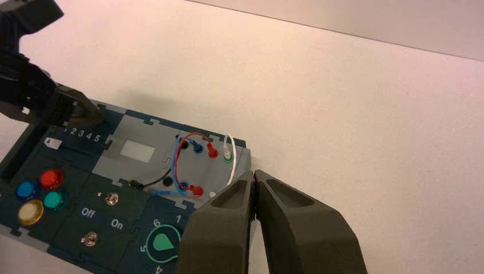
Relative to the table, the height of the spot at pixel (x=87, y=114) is 12.6 cm.
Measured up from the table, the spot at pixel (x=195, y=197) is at 8.7 cm.
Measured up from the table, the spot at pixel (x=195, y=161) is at 8.6 cm.
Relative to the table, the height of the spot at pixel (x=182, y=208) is 8.7 cm.
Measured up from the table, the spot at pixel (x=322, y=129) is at 0.0 cm.
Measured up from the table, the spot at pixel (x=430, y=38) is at 2.7 cm.
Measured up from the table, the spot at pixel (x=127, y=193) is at 8.7 cm.
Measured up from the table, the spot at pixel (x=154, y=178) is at 8.7 cm.
